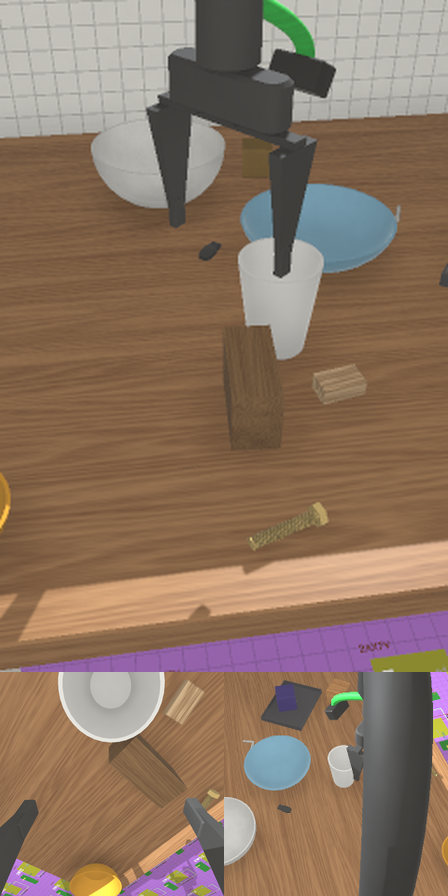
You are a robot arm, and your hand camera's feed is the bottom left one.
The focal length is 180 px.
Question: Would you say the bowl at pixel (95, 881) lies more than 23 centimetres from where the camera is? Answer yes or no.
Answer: yes

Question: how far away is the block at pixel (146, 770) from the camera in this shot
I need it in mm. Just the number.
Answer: 197

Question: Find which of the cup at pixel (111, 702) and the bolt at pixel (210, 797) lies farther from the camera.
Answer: bolt

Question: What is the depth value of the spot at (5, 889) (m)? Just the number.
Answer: 1.730

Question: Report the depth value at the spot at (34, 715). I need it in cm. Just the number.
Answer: 22.2

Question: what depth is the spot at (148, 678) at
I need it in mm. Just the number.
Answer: 147

